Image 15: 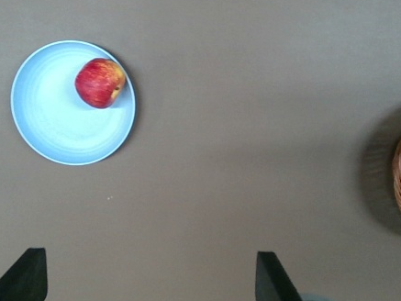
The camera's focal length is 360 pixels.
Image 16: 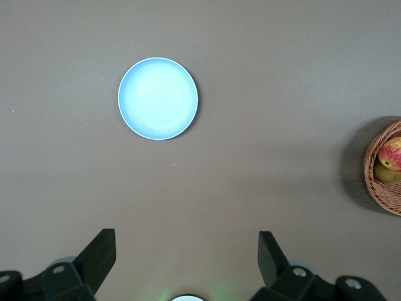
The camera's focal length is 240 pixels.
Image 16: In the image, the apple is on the right.
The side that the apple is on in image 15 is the left.
